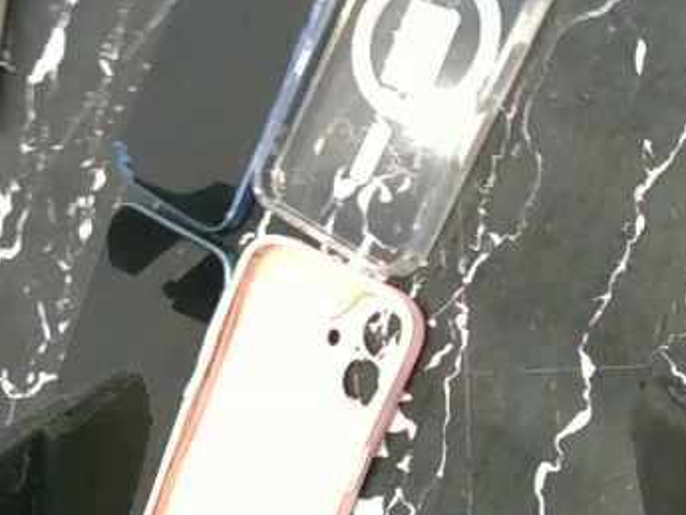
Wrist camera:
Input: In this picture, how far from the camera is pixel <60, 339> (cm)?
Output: Around 37.8 centimetres.
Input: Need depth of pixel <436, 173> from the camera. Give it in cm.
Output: The camera is 28.4 centimetres from pixel <436, 173>.
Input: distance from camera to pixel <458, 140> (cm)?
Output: The camera is 28.1 centimetres from pixel <458, 140>.
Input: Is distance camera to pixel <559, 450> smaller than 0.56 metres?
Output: yes
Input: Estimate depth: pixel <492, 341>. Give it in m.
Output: I'd say 0.267 metres.
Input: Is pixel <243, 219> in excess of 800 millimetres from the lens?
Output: no
